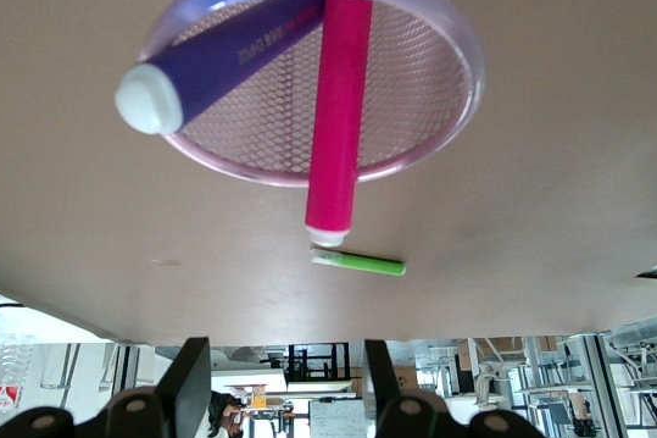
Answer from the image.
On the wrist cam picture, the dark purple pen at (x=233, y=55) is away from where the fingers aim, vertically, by 98 mm up.
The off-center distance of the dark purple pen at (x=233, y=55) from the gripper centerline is 10 mm to the left.
